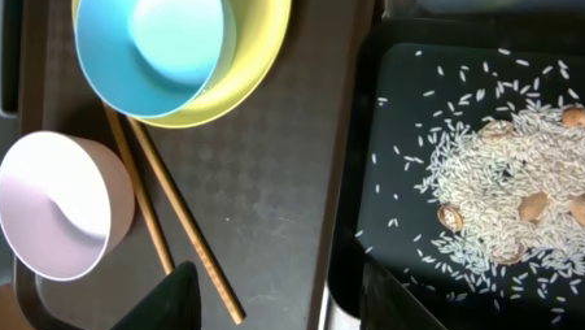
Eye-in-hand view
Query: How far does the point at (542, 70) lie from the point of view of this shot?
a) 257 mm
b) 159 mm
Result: a
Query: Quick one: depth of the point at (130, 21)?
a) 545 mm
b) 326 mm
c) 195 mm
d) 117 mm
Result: b
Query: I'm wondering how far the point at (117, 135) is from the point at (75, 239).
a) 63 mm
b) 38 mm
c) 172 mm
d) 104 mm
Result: d
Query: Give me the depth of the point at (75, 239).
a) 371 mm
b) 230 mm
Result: a
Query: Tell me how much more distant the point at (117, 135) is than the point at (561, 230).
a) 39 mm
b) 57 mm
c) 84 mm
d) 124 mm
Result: c
